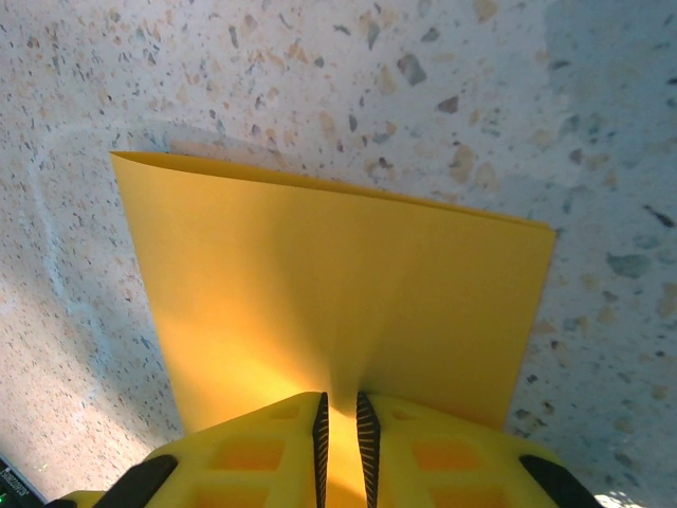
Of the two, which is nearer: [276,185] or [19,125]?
[276,185]

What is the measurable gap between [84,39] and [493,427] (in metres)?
0.125

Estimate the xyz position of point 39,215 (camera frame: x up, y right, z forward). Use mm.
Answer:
(16, -109, 149)

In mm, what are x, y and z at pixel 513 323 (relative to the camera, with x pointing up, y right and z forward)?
(-10, 28, 66)

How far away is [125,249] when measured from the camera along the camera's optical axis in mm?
124

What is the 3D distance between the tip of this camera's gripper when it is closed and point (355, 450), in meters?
0.014

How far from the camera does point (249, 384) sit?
112mm

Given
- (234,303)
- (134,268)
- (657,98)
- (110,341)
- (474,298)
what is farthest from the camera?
(110,341)

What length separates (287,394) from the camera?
105 mm

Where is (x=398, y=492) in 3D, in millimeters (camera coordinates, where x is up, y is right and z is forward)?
(-31, 8, 54)

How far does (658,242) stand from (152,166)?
9.6 centimetres

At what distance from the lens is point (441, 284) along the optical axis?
0.228 ft

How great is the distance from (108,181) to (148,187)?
26mm

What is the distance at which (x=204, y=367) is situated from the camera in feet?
0.399

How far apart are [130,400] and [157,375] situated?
0.113ft

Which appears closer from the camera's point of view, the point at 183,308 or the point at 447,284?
the point at 447,284

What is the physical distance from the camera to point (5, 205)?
0.162 metres

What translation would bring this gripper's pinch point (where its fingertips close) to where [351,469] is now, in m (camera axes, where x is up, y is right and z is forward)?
(-0.018, 0.002, 0.010)

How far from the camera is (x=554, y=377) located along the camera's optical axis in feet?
0.216

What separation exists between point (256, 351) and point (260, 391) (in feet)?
0.044

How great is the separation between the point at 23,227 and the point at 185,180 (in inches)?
4.49

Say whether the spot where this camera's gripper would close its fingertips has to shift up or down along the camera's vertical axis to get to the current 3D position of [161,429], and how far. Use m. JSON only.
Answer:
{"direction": "down", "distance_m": 0.032}

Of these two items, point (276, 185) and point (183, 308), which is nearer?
point (276, 185)

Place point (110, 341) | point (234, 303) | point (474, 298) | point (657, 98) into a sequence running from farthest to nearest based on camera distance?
1. point (110, 341)
2. point (234, 303)
3. point (474, 298)
4. point (657, 98)

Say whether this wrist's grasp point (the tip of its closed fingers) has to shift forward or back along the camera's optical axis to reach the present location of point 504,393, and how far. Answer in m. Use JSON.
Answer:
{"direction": "back", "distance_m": 0.021}

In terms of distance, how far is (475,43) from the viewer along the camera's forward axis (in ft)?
0.180

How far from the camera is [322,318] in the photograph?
8.7 centimetres
